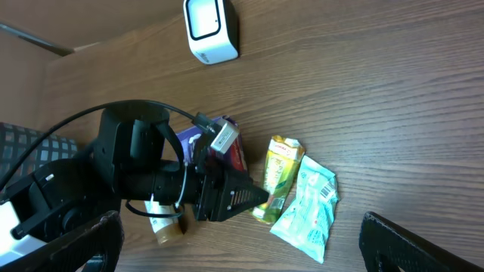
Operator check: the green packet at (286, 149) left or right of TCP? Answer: right
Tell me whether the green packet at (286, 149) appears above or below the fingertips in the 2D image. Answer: above
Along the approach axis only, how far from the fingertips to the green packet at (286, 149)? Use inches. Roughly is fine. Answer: 10
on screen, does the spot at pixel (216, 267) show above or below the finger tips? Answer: below
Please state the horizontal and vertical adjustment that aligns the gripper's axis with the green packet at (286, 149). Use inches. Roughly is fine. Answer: right 3 / down 4
